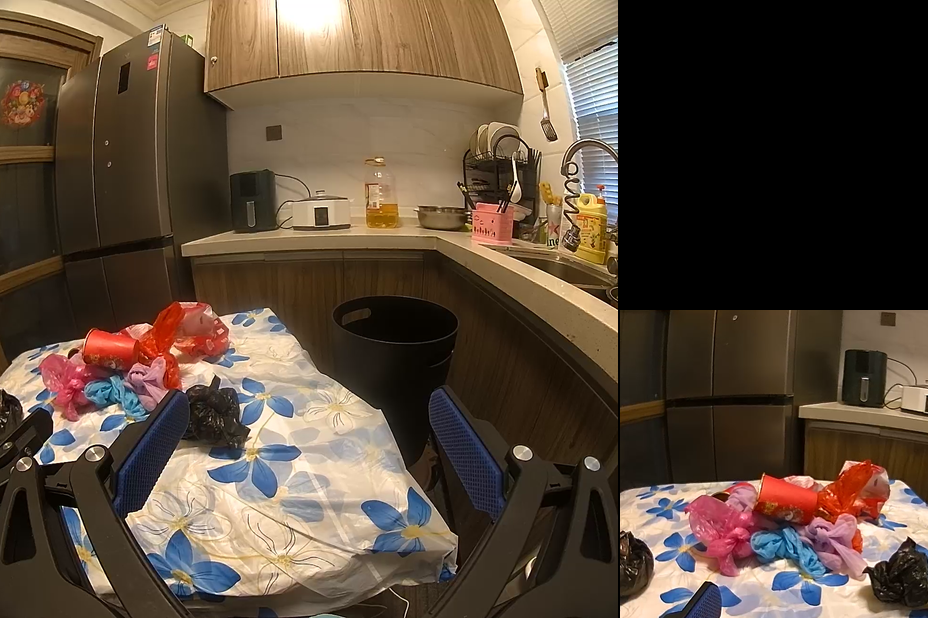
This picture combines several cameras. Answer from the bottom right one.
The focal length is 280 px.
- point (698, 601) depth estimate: 9.2 cm.
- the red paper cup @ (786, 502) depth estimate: 37.1 cm.
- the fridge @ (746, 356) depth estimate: 107.0 cm.
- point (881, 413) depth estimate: 99.2 cm.
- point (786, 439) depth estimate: 110.3 cm.
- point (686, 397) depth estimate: 128.6 cm.
